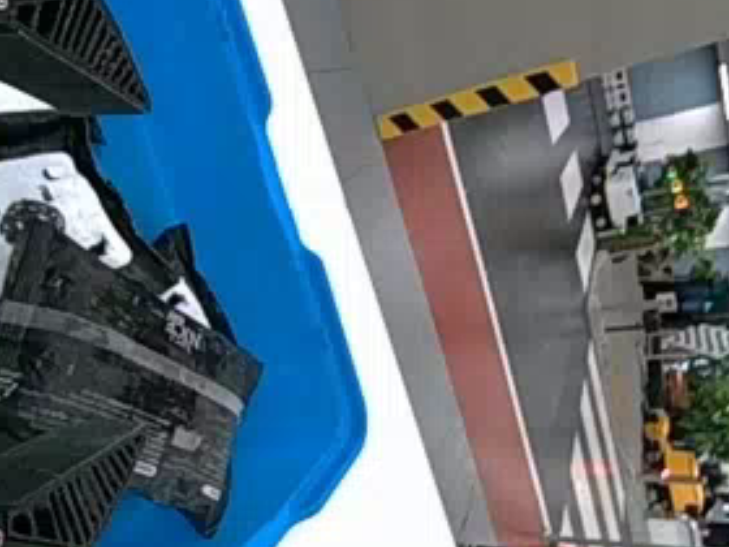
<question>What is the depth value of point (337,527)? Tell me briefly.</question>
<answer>44 cm or so.</answer>
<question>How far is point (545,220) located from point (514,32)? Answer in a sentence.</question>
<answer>I get 370 cm.</answer>
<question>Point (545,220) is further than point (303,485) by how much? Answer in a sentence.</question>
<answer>That's about 522 cm.</answer>
